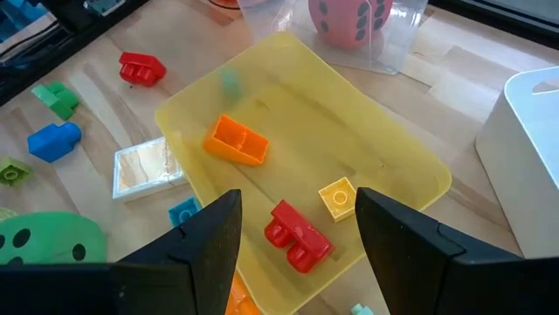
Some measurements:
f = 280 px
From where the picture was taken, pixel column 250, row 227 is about 304 millimetres away.
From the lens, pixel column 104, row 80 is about 464 millimetres away.
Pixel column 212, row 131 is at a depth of 315 millimetres.
